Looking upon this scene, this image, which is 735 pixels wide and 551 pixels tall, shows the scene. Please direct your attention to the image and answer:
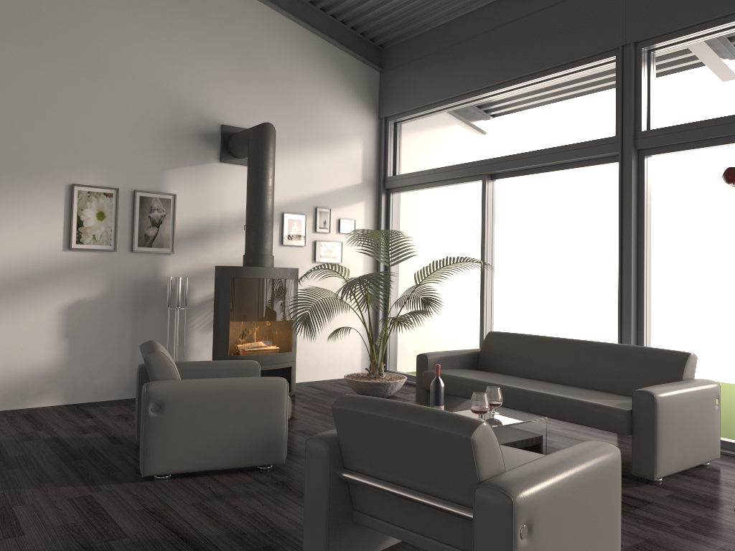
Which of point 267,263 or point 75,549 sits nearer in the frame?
point 75,549

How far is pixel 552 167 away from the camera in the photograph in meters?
5.80

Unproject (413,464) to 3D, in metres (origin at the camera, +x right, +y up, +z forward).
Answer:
(0.16, -0.74, 2.21)

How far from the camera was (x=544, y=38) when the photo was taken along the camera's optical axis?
18.8 feet

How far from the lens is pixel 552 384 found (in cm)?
464

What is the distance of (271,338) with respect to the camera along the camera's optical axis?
611 centimetres

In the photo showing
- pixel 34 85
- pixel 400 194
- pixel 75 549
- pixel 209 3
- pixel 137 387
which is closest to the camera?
pixel 75 549

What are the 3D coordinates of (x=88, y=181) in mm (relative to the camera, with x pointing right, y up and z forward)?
(-2486, 622, 5671)

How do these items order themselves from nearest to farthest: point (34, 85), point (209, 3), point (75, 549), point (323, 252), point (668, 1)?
point (75, 549) → point (668, 1) → point (34, 85) → point (209, 3) → point (323, 252)

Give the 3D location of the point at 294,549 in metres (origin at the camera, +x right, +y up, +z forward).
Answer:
(-0.31, -1.27, 2.70)

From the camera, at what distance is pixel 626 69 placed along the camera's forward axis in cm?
510

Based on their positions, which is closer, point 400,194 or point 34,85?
point 34,85

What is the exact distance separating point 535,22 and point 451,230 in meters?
3.16

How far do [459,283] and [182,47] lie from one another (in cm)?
446

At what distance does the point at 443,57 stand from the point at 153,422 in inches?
192

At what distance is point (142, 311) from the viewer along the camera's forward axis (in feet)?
19.5

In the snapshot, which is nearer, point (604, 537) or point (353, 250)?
point (604, 537)

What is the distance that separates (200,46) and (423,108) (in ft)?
8.01

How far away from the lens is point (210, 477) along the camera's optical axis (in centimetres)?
364

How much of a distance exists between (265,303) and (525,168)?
9.01 ft

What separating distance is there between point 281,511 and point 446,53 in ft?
16.8

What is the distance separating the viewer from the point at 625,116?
5.09 m

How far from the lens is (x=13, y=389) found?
5284 millimetres
